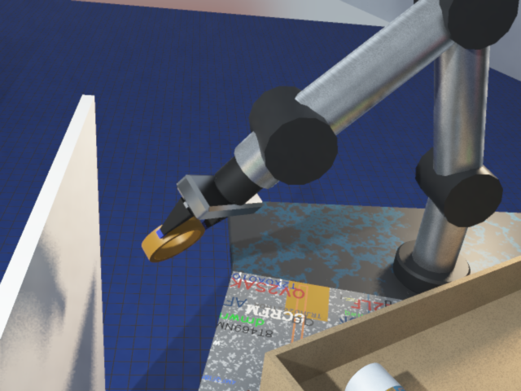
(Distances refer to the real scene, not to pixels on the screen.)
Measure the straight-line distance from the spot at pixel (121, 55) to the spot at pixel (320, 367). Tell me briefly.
About 3.37 m, straight-line.

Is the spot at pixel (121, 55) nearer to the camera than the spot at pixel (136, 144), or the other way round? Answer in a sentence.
The nearer one is the spot at pixel (136, 144).

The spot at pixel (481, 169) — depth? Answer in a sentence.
The camera is 0.88 m from the spot at pixel (481, 169).

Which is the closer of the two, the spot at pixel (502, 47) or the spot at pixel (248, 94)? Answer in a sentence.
The spot at pixel (248, 94) is the nearer one.

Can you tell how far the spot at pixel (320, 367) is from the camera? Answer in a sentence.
I'd estimate 0.79 m.

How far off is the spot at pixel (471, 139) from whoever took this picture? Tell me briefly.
0.85 m.

